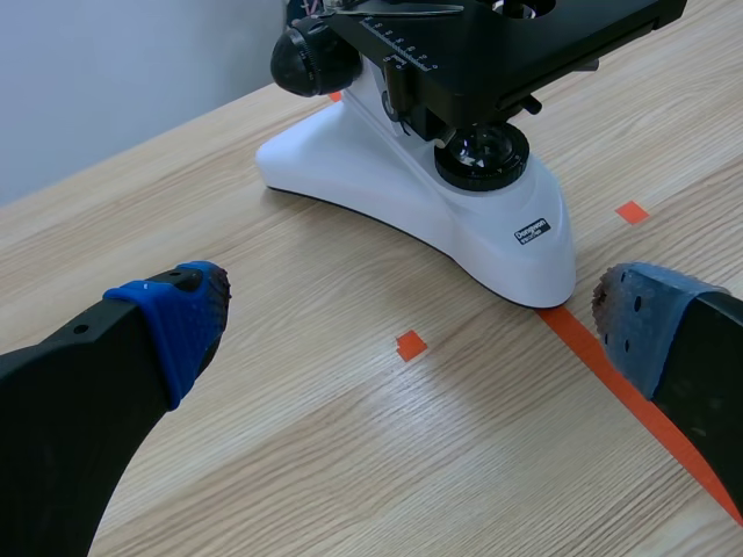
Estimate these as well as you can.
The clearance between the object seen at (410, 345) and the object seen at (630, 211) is 0.196 m.
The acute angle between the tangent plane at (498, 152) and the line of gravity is 66 degrees.
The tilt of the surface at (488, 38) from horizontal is 3 degrees.
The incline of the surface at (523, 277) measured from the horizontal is 66 degrees.
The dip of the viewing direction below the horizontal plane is 54 degrees.
